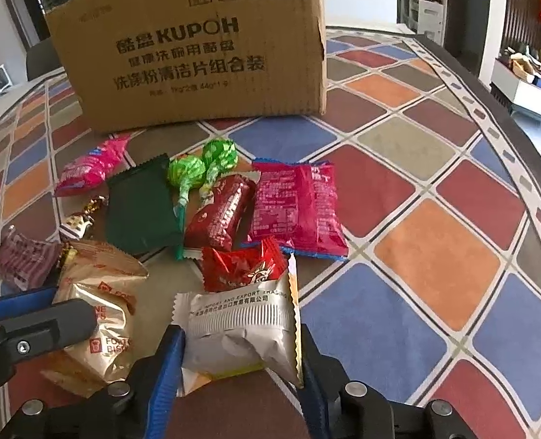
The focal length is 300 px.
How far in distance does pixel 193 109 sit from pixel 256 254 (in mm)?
168

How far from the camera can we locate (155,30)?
187 millimetres

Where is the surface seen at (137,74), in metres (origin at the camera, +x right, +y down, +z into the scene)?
(-0.108, -0.126, 0.217)

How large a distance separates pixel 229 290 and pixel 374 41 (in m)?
0.495

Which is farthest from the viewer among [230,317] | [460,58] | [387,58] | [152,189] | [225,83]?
[460,58]

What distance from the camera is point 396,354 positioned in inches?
4.66

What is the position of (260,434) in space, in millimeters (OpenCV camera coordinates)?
(-2, 85, 98)

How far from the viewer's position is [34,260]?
0.503 feet

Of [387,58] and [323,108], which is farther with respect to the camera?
[387,58]

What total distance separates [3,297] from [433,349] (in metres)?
0.202

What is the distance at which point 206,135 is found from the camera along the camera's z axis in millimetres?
246

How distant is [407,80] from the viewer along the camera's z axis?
0.310 meters

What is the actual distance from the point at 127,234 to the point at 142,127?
0.502 feet

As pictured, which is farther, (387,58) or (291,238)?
(387,58)

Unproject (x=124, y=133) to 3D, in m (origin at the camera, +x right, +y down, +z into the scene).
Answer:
(-0.143, -0.090, 0.269)

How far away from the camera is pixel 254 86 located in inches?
8.92

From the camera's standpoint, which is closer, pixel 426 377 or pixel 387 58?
pixel 426 377

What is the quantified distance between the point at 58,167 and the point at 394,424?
1.091 ft

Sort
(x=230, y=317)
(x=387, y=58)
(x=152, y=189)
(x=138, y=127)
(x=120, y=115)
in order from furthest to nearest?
(x=387, y=58) > (x=138, y=127) > (x=120, y=115) > (x=152, y=189) > (x=230, y=317)

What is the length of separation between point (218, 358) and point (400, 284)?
99 millimetres

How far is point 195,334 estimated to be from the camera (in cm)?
10.4

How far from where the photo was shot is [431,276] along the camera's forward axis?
0.476 ft

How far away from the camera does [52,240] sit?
18.4cm
